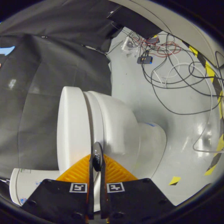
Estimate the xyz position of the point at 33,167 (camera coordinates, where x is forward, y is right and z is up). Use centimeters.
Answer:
(41.4, -50.0, -41.5)

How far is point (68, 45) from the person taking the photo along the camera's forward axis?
2.376 feet

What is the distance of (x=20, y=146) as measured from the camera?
0.41 m

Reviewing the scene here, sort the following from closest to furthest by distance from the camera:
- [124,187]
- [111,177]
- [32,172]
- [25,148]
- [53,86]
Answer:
[124,187] → [111,177] → [32,172] → [25,148] → [53,86]

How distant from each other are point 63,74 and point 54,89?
169mm

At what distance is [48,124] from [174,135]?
2.287 ft

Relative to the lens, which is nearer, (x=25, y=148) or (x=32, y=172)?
(x=32, y=172)

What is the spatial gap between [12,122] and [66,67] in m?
0.63

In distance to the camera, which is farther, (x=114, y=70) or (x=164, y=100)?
(x=114, y=70)

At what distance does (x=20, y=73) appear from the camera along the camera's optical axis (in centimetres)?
46.0

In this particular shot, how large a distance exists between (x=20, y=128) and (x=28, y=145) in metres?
0.14

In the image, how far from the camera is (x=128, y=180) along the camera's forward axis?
7.5 cm

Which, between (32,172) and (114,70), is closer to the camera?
(32,172)

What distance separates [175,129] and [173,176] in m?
0.23

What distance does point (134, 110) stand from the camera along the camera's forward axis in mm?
575

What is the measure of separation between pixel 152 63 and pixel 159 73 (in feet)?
0.32

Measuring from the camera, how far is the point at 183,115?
0.33 metres

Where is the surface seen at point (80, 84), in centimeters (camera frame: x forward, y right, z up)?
(74.6, -23.9, 25.1)

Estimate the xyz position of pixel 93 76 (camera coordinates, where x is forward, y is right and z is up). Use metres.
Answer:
(0.817, -0.153, 0.346)

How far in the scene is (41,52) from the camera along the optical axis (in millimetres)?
573

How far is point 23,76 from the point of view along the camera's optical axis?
0.48m

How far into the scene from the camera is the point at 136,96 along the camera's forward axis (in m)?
0.58

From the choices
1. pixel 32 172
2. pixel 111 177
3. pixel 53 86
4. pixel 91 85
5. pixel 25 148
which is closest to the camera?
pixel 111 177
